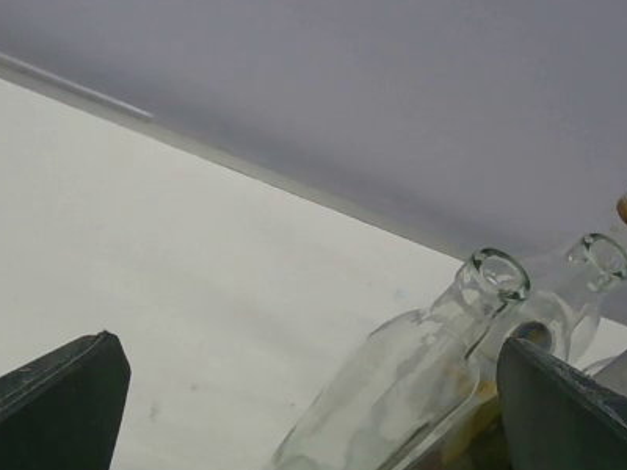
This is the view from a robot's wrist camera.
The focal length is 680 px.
Of the spot at (576, 271) and the spot at (30, 309), which has the smaller depth? Answer in a sentence. Pretty sure it's the spot at (576, 271).
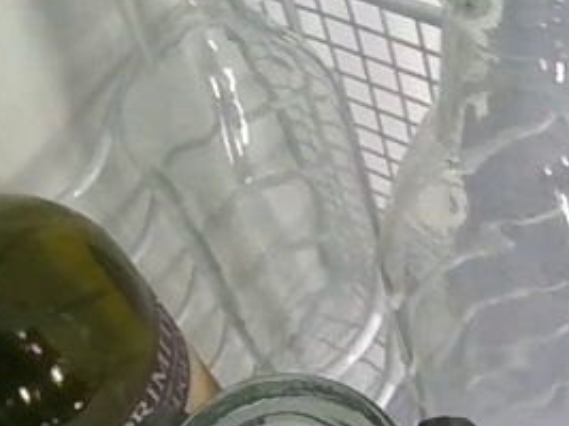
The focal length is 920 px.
Of the spot at (425, 201) and the spot at (114, 18), which has the smaller depth? Answer in a sentence. Pretty sure it's the spot at (425, 201).
